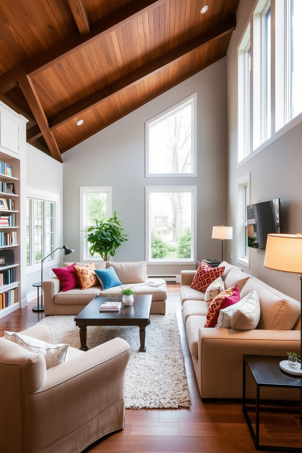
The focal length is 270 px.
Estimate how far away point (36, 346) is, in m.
1.571
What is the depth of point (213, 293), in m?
3.016
